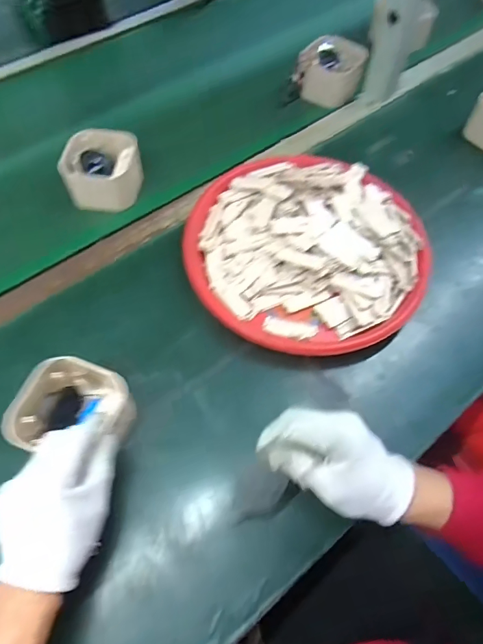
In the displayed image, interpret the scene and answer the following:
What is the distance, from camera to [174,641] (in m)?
0.352

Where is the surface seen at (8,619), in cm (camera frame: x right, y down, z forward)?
(-16.3, 20.8, 30.1)

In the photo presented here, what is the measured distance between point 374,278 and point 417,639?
1.290 ft

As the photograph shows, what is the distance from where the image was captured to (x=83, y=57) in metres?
0.834

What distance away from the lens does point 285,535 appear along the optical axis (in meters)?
0.395

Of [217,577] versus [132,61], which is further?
[132,61]

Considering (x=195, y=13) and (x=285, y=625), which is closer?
(x=285, y=625)

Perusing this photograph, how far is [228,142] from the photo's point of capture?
756 millimetres

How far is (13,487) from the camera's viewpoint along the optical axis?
334 millimetres

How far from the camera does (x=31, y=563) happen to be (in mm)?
320

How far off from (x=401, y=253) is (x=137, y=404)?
34.6 centimetres

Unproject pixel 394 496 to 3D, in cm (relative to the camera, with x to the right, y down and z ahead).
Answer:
(11.9, 13.6, 33.5)

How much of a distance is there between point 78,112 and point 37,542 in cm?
79.1

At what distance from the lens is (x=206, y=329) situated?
0.483m

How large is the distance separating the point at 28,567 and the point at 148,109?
723 millimetres

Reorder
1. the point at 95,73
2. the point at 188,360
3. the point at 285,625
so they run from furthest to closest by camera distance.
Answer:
the point at 95,73 → the point at 285,625 → the point at 188,360

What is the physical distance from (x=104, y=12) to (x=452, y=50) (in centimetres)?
67.6

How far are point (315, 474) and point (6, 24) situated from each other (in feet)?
2.989

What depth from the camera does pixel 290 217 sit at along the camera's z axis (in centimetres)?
54.1

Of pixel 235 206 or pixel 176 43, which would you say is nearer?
pixel 235 206

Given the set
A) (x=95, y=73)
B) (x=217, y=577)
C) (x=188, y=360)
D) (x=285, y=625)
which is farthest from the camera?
(x=95, y=73)

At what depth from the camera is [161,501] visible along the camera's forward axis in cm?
40.5

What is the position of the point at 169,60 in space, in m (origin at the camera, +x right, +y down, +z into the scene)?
(-0.150, -0.546, 0.898)
